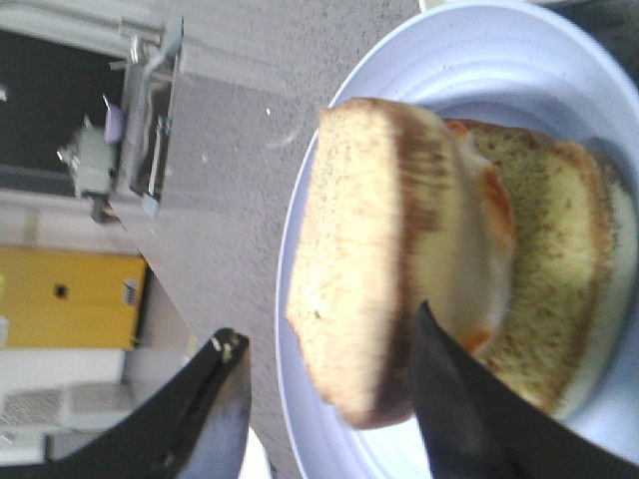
Distance of the spot at pixel (206, 175) from the lens? Give it in cm. Just the number.
Answer: 62.8
Report the depth value at the spot at pixel (525, 73). Give it in cm. Just the number.
Answer: 17.5
How far away from the viewer does the spot at pixel (613, 215) sit? Give it in cm. Just the number.
Answer: 13.1
distance the spot at pixel (371, 320) and the spot at pixel (331, 131)
Give it in cm. Just the number.
Answer: 6.9
Give the range difference of the spot at pixel (343, 161) relative to the spot at pixel (371, 320). Give it in cm. Just the number.
Answer: 2.4
